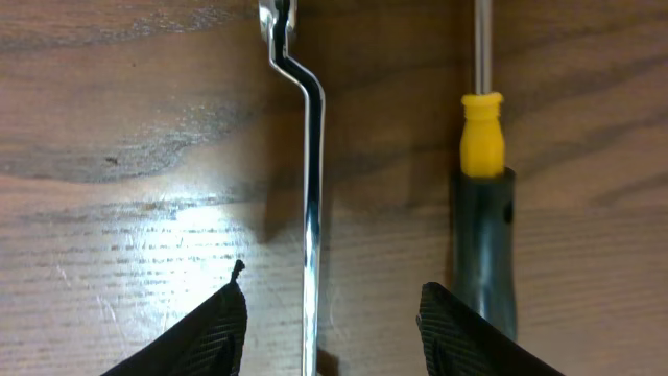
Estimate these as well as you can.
| the screwdriver at (483, 183) offset from fingertips (meters; use signs: + is right and up and forward) | (0.045, 0.031, 0.019) |
